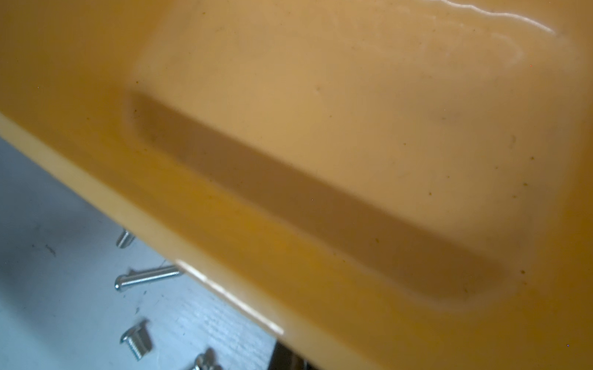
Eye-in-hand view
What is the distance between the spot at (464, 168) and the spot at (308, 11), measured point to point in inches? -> 4.6 inches
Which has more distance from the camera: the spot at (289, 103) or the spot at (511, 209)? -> The spot at (289, 103)
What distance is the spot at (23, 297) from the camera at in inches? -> 5.4 inches
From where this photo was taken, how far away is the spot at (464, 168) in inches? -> 4.3 inches
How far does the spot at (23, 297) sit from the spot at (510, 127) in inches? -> 10.1 inches
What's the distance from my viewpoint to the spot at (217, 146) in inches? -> 5.2 inches
